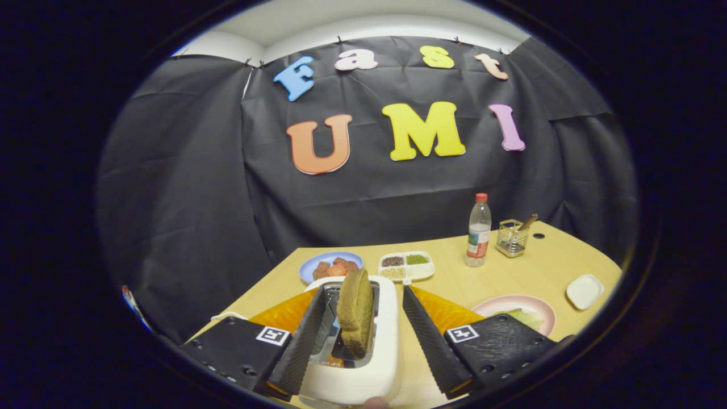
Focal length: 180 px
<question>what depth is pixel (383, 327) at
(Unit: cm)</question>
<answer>13.6cm</answer>
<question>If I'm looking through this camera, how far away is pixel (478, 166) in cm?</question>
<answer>74.1cm</answer>
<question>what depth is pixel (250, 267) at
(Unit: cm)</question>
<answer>72.0cm</answer>
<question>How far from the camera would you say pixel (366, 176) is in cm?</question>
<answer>78.5cm</answer>
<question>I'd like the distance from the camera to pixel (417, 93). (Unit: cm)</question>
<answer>69.7cm</answer>
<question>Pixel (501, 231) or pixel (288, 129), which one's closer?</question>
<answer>pixel (501, 231)</answer>
